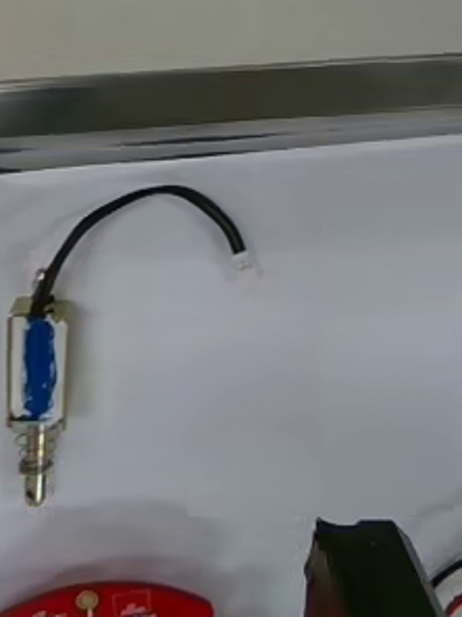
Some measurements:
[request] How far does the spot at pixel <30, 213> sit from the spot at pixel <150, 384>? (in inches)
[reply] The real-world distance between the spot at pixel <150, 384> and the spot at pixel <30, 213> is approximately 2 inches.
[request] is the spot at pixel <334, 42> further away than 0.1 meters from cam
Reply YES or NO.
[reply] YES
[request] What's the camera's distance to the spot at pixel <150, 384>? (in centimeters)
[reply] In this image, the depth of the spot at pixel <150, 384> is roughly 23 centimeters.
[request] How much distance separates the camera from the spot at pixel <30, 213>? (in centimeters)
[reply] The spot at pixel <30, 213> sits 20 centimeters from the camera.
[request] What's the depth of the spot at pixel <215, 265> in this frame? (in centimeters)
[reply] The camera is separated from the spot at pixel <215, 265> by 22 centimeters.
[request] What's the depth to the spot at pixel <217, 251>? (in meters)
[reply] Seen from the camera, the spot at pixel <217, 251> lies at a depth of 0.22 meters.
